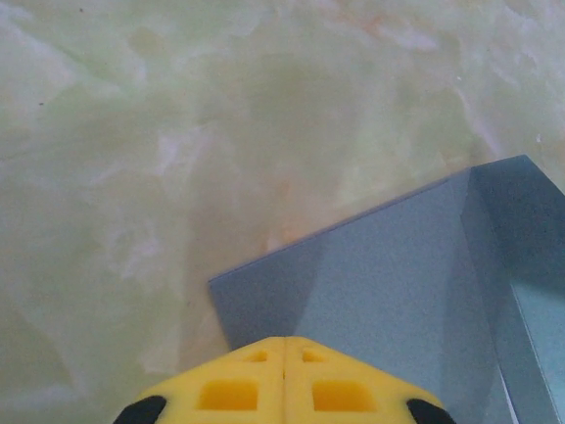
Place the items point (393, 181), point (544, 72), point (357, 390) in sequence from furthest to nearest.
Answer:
point (544, 72), point (393, 181), point (357, 390)

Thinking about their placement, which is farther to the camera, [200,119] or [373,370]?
[200,119]

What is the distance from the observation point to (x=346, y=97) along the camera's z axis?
122mm

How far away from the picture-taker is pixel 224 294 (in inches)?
3.67

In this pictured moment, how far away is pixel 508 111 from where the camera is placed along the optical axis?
165mm

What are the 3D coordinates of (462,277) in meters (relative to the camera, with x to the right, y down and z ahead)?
(0.066, 0.024, 0.141)

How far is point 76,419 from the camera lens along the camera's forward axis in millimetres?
75

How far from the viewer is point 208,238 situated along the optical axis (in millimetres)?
93

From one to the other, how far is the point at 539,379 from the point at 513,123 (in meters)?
0.106

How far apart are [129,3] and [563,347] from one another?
0.190 metres

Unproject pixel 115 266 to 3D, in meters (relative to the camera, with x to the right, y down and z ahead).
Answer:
(-0.036, 0.012, 0.083)

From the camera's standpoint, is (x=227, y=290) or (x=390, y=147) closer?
(x=227, y=290)

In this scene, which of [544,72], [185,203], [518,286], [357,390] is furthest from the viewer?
[544,72]

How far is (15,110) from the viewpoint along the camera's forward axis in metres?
0.078

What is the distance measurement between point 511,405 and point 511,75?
0.138 metres

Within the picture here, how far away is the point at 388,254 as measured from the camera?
12.4 cm

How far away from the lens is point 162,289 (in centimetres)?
8.7

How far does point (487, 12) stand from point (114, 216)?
0.177 metres

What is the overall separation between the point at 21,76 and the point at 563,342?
19.6 cm

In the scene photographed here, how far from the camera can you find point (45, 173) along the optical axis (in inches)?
3.11

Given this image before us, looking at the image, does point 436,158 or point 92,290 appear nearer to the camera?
point 92,290

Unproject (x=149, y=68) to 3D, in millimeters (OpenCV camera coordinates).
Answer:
(-32, -35, 93)

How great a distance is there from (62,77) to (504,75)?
17.1 cm
